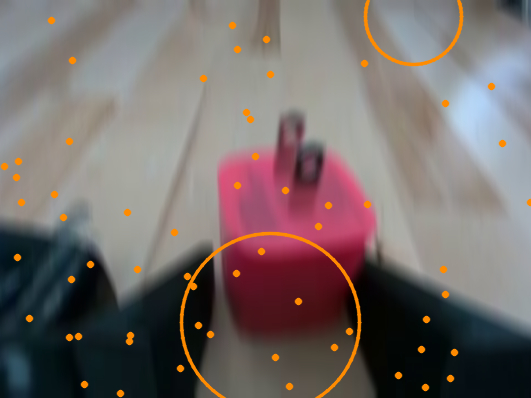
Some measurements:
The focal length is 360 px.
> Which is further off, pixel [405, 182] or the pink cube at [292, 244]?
Pixel [405, 182].
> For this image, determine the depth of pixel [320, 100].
Roughly 20.9 centimetres.
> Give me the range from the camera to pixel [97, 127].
Roughly 17.4 centimetres.
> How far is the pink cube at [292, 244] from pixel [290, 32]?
Roughly 26.8 centimetres.
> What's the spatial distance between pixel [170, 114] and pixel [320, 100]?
Roughly 8.5 centimetres.
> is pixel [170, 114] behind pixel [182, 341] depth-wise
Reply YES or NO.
YES.
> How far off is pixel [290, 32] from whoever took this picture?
Roughly 29.8 centimetres.
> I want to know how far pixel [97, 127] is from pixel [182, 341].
Roughly 14.0 centimetres.
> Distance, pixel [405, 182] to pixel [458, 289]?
Roughly 5.4 centimetres.
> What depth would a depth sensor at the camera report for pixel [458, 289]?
Roughly 11.5 centimetres.
